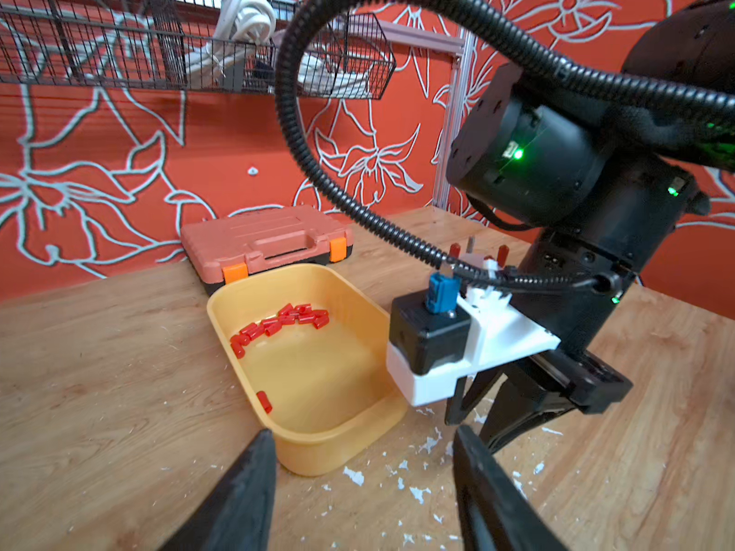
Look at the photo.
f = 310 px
distance from camera to the spot at (394, 42)	72 cm
farther from viewpoint the spot at (67, 306) vs the spot at (615, 500)	The spot at (67, 306)
est. distance the spot at (67, 306) to the spot at (527, 513)	59 cm
camera depth of the spot at (706, 470)	30 cm
